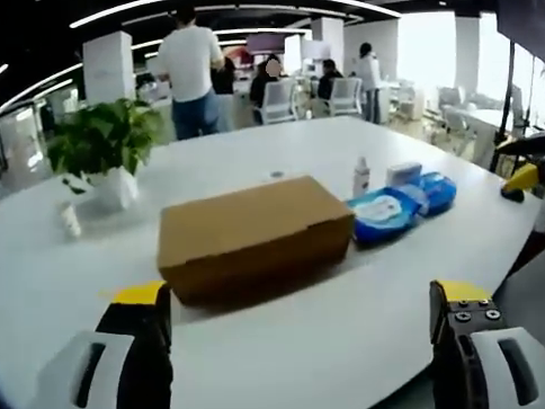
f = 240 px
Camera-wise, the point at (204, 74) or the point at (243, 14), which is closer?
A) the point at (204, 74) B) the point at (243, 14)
A
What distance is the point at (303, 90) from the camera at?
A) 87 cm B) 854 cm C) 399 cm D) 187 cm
C
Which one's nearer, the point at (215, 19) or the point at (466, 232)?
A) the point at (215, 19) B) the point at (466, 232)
B
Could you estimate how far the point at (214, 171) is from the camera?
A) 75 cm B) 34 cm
A
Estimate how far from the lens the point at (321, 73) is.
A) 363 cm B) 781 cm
A
